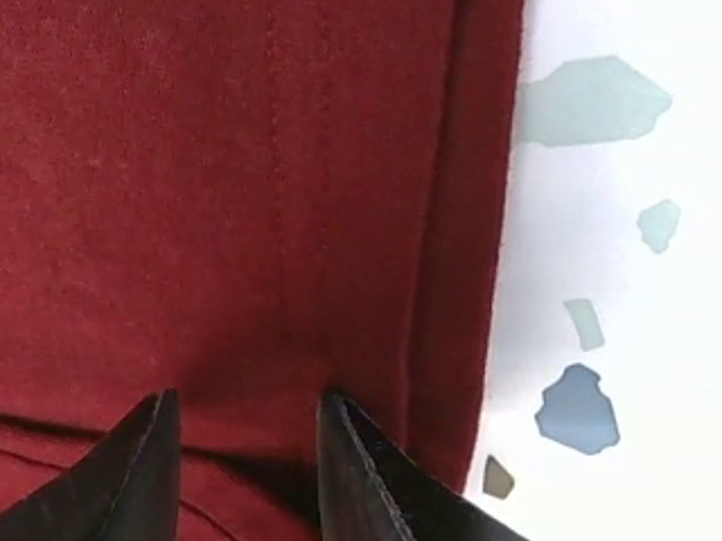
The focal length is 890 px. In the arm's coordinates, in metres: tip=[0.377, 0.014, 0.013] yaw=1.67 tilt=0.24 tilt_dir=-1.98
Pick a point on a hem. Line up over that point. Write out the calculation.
Hem: at (463, 204)
Spot straight below the gripper: (246, 413)
Offset right in the image ~ 0.028 m
Offset up in the image ~ 0.048 m
Image right, in the arm's axes = (cos(yaw), sin(yaw)) = (cos(1.67), sin(1.67)) = (-0.099, 0.995)
Image up, in the arm's axes = (-sin(yaw), cos(yaw)) = (-0.995, -0.099)
Move = offset right * image right + offset up * image up = 0.028 * (-0.099, 0.995) + 0.048 * (-0.995, -0.099) = (-0.051, 0.023) m
Target = tip + move = (0.377, 0.014) + (-0.051, 0.023) = (0.326, 0.037) m
Distance to move = sqrt((-0.051)**2 + 0.023**2) = 0.056 m
Lined up before moving (within 0.02 m)? 0.056 >= 0.02, so no
